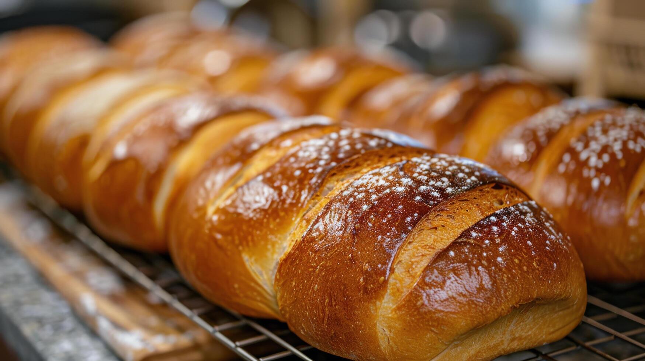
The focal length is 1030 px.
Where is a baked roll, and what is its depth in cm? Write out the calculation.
Location: (159, 162)
Edges: (92, 224), (244, 97)
Span in the image = √((244 − 92)² + (224 − 97)²) = 198 px
Actual span ≈ 12.0 cm
Depth = focal length × actual span ÷ span in the image = 1030 × 12.0 ÷ 198 = 62.4 cm
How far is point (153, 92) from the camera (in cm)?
71.4
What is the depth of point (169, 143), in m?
0.615
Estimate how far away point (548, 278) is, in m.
0.475
